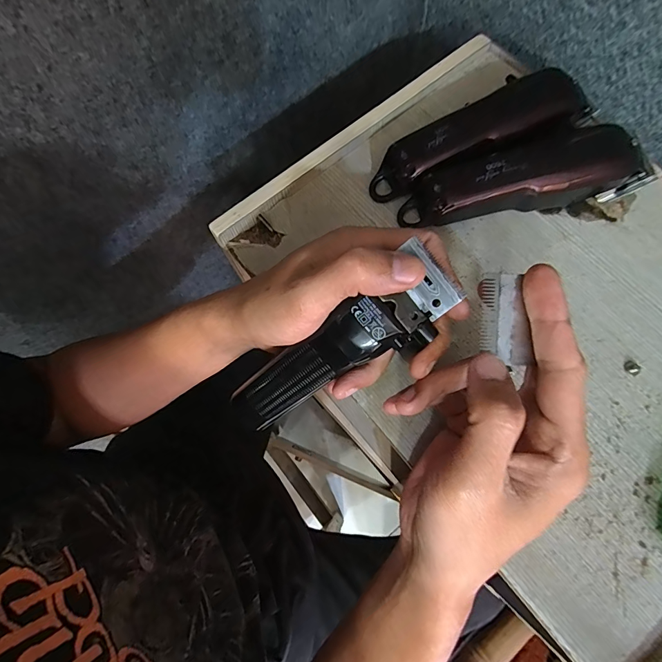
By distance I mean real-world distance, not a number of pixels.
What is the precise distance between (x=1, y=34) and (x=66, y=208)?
0.512ft

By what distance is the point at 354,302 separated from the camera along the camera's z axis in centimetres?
20.6

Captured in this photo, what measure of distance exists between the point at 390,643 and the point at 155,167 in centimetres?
47.7

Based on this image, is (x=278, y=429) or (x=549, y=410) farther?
(x=278, y=429)

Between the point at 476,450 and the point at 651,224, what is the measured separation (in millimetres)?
258

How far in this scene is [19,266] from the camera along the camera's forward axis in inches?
16.16

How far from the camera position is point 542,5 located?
1.133 feet

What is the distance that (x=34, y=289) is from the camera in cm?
44.6

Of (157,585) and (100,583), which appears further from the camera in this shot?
(157,585)

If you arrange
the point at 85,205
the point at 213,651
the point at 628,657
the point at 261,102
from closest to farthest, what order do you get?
the point at 628,657 → the point at 213,651 → the point at 85,205 → the point at 261,102

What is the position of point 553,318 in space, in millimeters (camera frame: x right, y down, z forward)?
(105, -6, 184)

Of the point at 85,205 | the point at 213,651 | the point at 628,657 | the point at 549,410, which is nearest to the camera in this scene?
the point at 549,410

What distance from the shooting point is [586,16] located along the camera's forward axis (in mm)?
324

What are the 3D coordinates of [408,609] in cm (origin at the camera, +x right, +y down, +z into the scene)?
(4.3, 15.7, 22.0)

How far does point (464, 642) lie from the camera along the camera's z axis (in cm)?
62.0

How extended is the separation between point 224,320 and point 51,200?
0.275 meters

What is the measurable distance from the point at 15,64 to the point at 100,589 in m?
0.385

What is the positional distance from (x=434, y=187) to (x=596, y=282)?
13.8 cm

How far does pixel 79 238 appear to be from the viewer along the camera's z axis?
43.7cm

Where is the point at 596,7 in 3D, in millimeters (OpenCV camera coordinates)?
(214, -261, 315)

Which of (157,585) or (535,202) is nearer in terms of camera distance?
(535,202)

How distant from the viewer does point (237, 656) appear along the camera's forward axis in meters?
0.324

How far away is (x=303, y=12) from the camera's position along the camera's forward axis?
1.348ft
